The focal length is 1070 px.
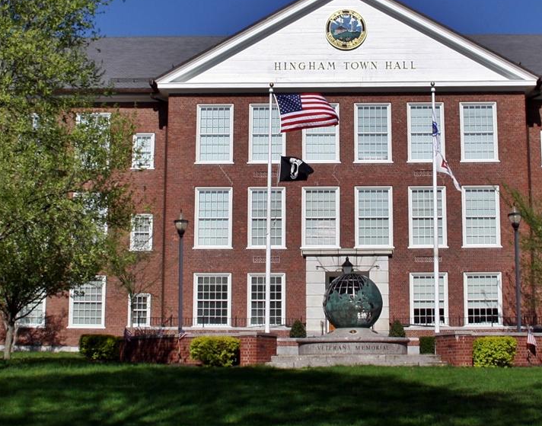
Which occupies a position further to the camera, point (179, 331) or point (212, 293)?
point (212, 293)

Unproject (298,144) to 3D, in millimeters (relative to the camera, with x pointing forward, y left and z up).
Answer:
(41183, -1048, 2653)

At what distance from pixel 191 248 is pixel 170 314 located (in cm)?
260

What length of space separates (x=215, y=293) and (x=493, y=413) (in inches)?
934

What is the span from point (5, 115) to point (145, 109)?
1994 centimetres

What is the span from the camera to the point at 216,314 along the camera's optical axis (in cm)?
4100

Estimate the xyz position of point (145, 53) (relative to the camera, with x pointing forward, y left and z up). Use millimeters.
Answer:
(47911, 5647, 7174)

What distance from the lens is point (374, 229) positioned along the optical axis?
40.9 m

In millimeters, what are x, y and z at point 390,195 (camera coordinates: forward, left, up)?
(40990, -4590, 676)

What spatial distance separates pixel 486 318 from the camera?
40155 millimetres

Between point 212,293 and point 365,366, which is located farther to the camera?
point 212,293

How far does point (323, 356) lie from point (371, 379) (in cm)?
577

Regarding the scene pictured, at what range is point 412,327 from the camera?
4019 cm

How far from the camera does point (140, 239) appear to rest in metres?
40.9

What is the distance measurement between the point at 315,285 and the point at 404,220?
165 inches

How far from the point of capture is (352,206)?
135 feet

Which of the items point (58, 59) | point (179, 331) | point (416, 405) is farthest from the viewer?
point (179, 331)

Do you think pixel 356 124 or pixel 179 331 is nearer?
pixel 179 331

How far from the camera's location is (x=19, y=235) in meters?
24.8

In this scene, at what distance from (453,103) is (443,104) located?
40 centimetres

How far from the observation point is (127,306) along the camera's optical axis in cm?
4165

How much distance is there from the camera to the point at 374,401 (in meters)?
19.5

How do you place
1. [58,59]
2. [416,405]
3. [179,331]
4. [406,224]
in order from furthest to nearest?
[406,224] → [179,331] → [58,59] → [416,405]
